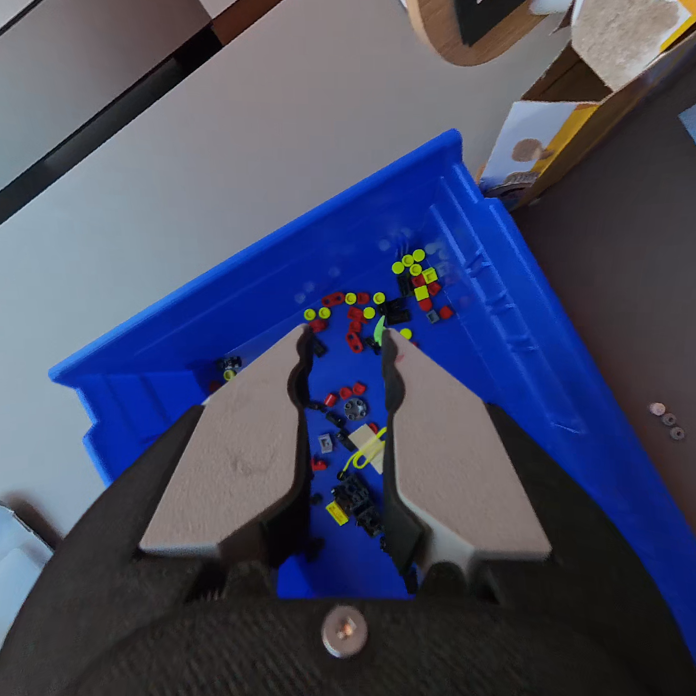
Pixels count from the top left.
closer to camera (the spot at pixel (646, 518) vs the spot at pixel (22, 266)) - The spot at pixel (646, 518).
line length the spot at pixel (559, 183) to the spot at pixel (22, 266) - 38.7 cm.
closer to camera (the spot at pixel (538, 313) vs the spot at pixel (559, 183)) - The spot at pixel (538, 313).
